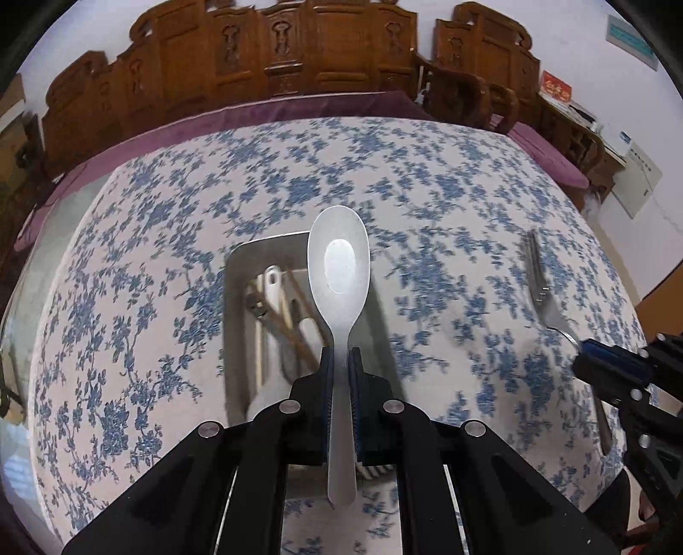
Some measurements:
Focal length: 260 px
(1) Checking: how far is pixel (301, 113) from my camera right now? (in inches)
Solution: 29.9 in.
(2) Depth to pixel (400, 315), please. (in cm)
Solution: About 25.3 cm from the camera.
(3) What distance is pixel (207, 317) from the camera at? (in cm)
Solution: The camera is 24.3 cm from pixel (207, 317).
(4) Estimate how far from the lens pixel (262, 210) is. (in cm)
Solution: Depth: 32.4 cm.
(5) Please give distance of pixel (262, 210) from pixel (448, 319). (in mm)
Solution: roughly 262 mm
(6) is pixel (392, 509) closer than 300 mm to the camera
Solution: Yes
